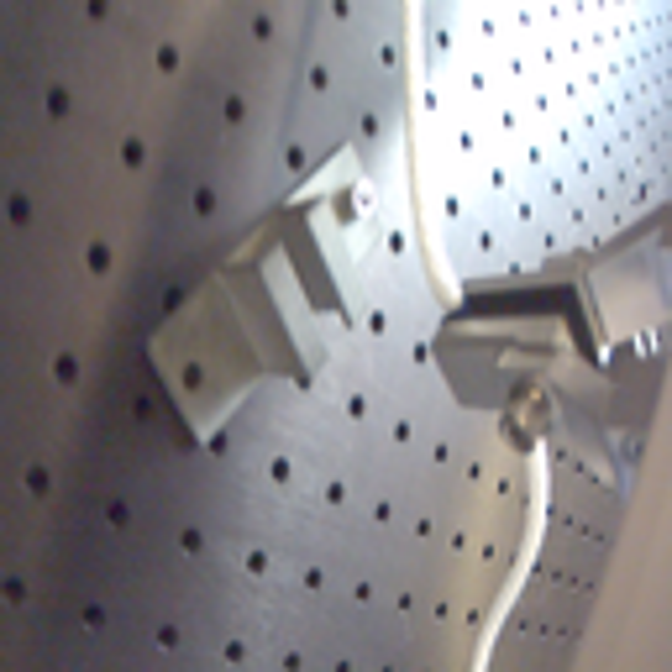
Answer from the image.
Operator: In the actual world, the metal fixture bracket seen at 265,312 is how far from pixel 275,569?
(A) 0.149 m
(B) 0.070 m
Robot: B
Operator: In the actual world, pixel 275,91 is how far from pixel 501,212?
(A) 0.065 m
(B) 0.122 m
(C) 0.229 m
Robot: B
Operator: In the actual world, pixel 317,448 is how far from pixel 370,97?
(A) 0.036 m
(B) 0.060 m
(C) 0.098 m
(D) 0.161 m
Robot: C
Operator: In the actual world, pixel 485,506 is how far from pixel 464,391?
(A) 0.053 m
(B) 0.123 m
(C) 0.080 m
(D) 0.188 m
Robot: B
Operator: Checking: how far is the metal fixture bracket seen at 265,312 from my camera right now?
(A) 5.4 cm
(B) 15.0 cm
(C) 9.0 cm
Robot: B
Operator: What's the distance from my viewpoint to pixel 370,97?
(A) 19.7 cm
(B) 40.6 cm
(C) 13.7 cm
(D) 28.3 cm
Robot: A
